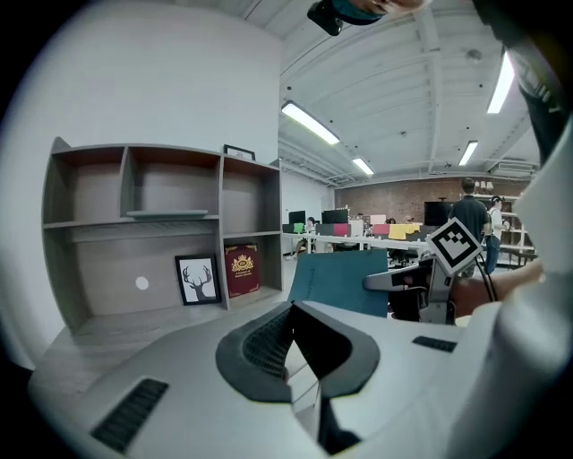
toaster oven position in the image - can't see any toaster oven
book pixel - 339,282
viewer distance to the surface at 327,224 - 274.8 cm
